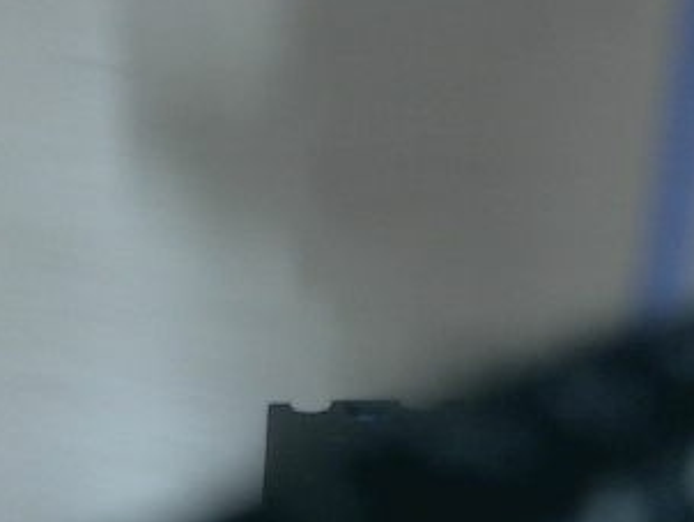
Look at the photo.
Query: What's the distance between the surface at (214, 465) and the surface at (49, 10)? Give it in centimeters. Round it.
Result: The distance is about 12cm.
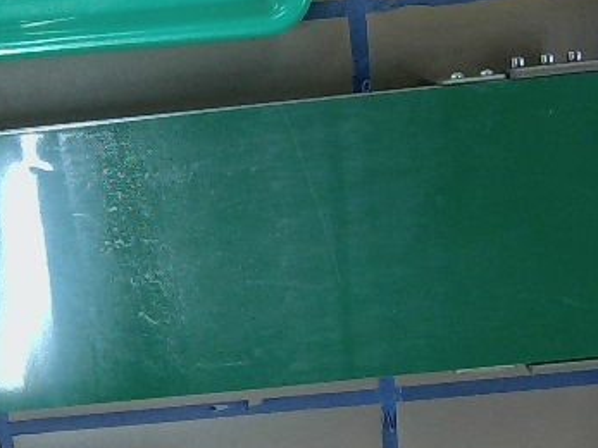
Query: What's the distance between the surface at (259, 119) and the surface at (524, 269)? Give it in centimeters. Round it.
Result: The distance is about 16cm.
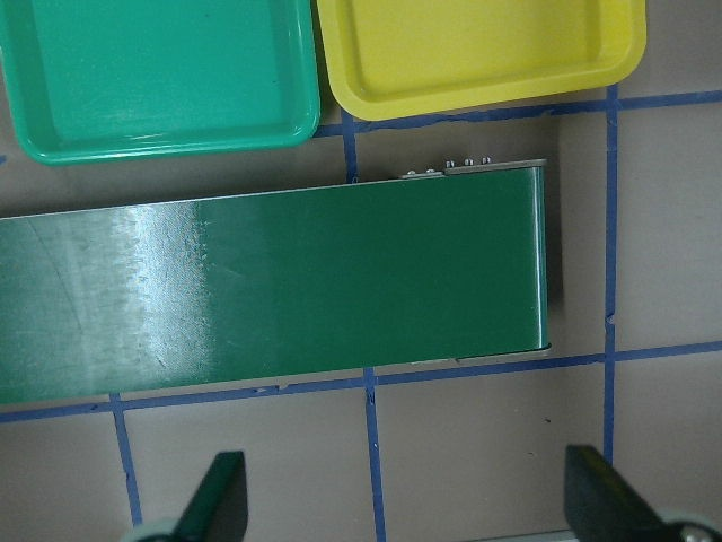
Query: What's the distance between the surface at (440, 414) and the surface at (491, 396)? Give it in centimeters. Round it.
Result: The distance is about 5cm.
